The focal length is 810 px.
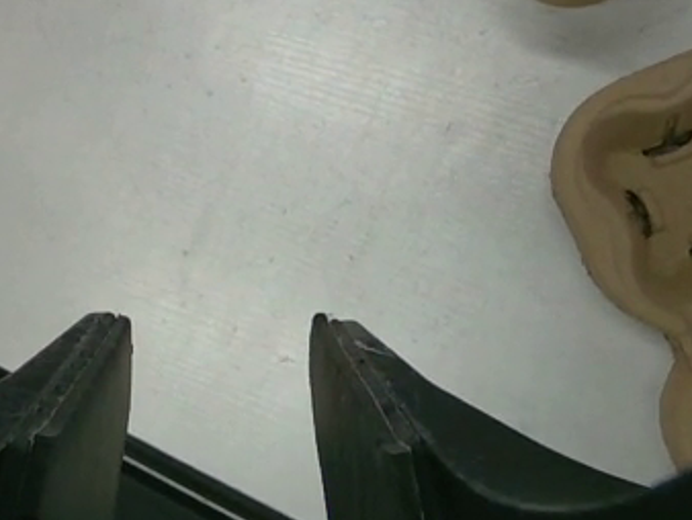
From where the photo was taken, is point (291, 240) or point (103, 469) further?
point (291, 240)

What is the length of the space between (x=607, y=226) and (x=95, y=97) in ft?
0.920

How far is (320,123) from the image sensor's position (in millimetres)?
423

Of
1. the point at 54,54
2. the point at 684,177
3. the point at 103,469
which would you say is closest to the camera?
the point at 103,469

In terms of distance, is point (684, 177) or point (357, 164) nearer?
point (684, 177)

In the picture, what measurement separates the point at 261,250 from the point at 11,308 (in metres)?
0.160

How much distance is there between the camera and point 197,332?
44.2cm

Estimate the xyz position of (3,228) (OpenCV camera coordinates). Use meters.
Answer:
(-0.205, -0.018, 0.461)

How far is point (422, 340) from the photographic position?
0.420 metres

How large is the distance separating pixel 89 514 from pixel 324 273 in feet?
1.071

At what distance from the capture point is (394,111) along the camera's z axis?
416mm

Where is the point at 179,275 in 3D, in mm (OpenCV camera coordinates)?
(-92, 9, 442)

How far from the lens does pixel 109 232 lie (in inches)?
17.64

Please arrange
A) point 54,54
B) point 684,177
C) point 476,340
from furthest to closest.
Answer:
1. point 54,54
2. point 476,340
3. point 684,177

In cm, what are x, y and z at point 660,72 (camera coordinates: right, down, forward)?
(12.2, -7.4, 33.0)

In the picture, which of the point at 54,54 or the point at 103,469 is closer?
the point at 103,469

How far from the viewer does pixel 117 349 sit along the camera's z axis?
123mm

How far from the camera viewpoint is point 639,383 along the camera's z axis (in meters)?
0.403

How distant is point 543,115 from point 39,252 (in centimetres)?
28.8

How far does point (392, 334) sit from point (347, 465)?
32.2 centimetres

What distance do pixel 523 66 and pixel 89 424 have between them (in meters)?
0.347

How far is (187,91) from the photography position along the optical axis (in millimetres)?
436

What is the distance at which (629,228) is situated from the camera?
34.4 cm
